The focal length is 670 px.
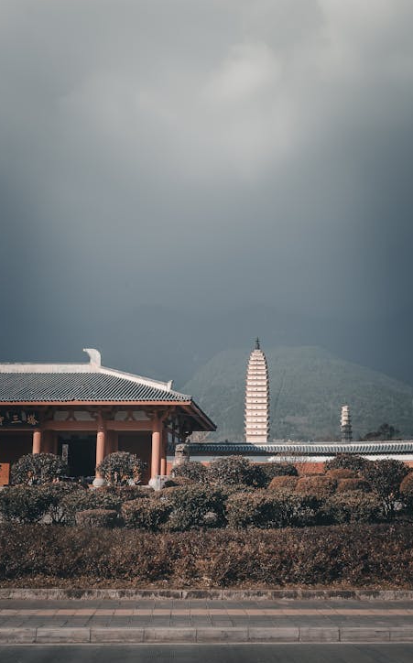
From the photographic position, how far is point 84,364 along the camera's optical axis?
33705 millimetres

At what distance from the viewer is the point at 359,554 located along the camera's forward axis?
1239cm

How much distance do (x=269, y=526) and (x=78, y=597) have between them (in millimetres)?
5313

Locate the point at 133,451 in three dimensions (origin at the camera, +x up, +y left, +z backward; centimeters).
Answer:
(-543, 332, -3058)

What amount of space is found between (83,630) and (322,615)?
3.66m

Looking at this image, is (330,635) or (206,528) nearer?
(330,635)

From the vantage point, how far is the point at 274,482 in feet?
69.2

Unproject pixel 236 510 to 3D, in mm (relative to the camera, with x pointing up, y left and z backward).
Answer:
(-3983, -671, -14996)

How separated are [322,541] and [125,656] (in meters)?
5.07

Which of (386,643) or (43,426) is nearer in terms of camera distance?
(386,643)

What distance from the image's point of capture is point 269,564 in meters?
12.1

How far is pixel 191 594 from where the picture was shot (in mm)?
11648

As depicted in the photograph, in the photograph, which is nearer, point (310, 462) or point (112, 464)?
point (112, 464)

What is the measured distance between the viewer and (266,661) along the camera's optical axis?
327 inches

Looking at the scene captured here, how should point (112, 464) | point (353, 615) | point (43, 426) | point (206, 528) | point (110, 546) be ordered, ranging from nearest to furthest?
point (353, 615)
point (110, 546)
point (206, 528)
point (112, 464)
point (43, 426)

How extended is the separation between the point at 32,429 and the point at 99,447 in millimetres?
3149

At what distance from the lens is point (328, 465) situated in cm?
2607

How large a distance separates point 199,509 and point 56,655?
23.3 feet

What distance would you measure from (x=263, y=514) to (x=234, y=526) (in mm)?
687

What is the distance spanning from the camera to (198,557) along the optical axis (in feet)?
40.2

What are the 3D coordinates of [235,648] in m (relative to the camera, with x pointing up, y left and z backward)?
(-4.22, -0.39, -8.99)

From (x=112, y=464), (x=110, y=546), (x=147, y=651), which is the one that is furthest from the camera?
(x=112, y=464)

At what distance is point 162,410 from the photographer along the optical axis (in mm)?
28676
